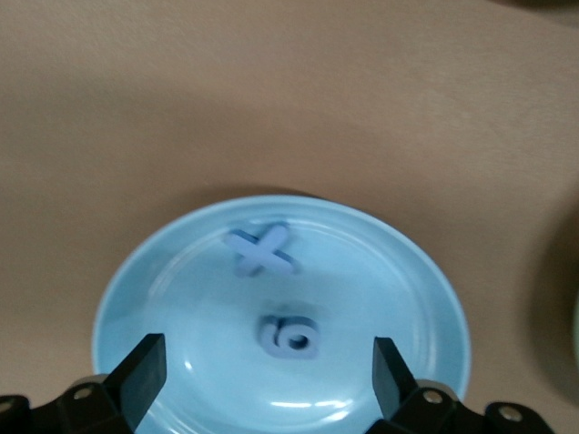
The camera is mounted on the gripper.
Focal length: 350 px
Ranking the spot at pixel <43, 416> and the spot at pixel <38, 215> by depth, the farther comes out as the spot at pixel <38, 215>.
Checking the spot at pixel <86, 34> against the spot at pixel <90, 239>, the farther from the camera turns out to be the spot at pixel <90, 239>.
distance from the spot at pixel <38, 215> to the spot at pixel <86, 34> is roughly 0.097 m
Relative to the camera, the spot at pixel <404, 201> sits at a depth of 0.185 m.
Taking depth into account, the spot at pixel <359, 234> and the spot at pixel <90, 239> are 0.145 m apart.
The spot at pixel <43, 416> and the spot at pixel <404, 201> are 0.169 m apart.
